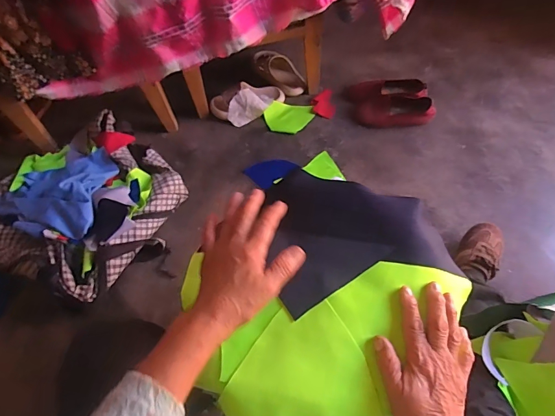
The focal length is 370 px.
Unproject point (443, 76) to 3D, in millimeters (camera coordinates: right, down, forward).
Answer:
(538, -425, 1192)

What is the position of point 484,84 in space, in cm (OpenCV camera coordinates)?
(67.9, -40.4, 120.1)

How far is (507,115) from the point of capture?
3.591 feet

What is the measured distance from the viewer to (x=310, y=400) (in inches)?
15.38

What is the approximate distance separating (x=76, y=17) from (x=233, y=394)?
0.735 metres

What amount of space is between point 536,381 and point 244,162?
815 millimetres

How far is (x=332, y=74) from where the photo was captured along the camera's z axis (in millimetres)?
1320

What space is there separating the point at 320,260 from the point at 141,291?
0.632 m

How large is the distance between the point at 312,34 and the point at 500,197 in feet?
2.221

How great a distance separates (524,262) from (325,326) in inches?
29.09

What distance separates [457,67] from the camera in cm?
122.6

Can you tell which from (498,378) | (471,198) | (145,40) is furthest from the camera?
(471,198)

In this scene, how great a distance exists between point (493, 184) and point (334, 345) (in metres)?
0.835

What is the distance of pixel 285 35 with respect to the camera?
3.244 feet

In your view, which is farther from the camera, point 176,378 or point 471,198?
point 471,198

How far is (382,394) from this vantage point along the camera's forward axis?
389 millimetres

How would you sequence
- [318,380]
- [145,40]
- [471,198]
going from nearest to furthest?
[318,380] → [145,40] → [471,198]

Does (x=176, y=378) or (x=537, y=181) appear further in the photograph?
(x=537, y=181)

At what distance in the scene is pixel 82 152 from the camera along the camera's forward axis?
1.022m

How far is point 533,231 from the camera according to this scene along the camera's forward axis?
0.959 meters

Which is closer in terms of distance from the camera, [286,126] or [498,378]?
[498,378]

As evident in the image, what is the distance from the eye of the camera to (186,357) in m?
0.322

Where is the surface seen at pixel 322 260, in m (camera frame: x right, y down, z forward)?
(0.054, 0.062, 0.438)
